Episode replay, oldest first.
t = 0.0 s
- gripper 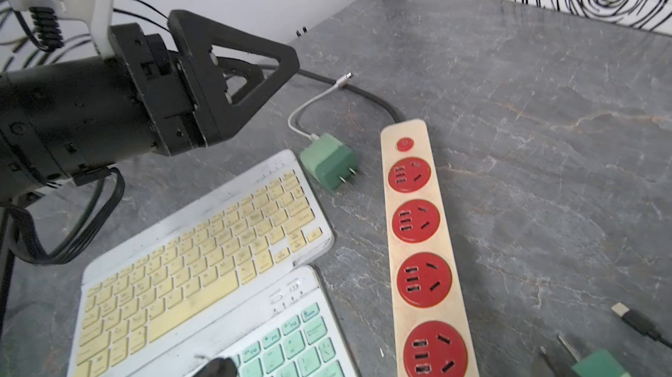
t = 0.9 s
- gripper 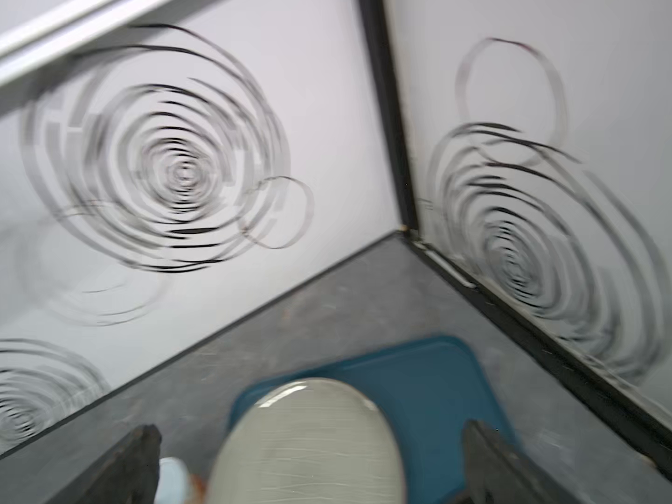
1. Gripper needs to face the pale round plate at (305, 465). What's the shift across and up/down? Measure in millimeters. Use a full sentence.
Aiming the tool tip at the pale round plate at (305, 465) without moving forward requires 8 millimetres left and 240 millimetres down.
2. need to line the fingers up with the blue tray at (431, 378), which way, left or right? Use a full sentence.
In the photo, the blue tray at (431, 378) is found to the right of the gripper.
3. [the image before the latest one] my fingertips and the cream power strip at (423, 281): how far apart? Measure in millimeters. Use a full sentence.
The distance from the fingertips to the cream power strip at (423, 281) is 121 millimetres.
